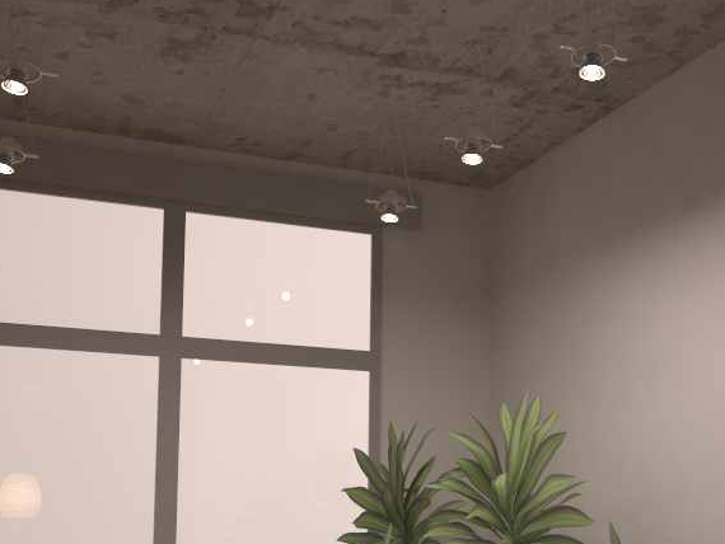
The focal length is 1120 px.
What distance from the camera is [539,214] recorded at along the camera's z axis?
5.40 m

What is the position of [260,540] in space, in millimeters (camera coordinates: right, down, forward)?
(-480, 1245, 5146)

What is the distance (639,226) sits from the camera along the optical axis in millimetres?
4571

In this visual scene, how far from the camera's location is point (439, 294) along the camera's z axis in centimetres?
574

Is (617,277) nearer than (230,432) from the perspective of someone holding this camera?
Yes

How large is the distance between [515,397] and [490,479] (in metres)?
1.60

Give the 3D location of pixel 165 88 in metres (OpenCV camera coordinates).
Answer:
(-0.79, -0.74, 4.80)

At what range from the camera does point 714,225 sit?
410cm

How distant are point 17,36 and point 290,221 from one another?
1.60 meters

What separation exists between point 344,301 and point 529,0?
203 cm

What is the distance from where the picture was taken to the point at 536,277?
5370 mm

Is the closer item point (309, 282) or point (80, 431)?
point (80, 431)

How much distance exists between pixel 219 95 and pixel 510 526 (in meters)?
2.18

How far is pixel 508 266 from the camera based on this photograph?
5668mm

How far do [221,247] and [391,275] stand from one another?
2.80 ft

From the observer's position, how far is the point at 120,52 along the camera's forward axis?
14.7 ft

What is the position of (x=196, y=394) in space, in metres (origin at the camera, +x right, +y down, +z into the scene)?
(-0.76, 0.57, 5.20)

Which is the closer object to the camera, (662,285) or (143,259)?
(662,285)

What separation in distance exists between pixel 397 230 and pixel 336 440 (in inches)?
44.0

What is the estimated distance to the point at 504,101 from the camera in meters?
4.80

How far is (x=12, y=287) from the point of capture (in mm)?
5037

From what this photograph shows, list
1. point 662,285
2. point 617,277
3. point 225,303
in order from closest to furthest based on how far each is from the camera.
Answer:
point 662,285 < point 617,277 < point 225,303

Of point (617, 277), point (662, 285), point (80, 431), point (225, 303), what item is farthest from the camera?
point (225, 303)
